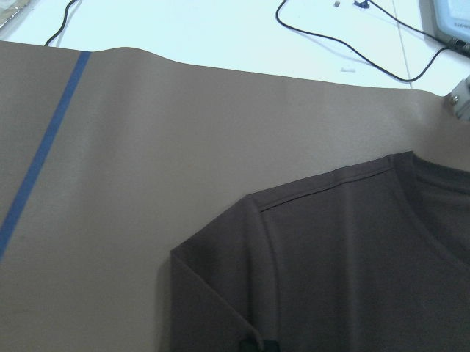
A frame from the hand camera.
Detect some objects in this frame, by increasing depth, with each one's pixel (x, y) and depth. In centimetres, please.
- dark gray t-shirt: [374, 255], 26.5 cm
- white blue plastic device: [452, 22], 53.5 cm

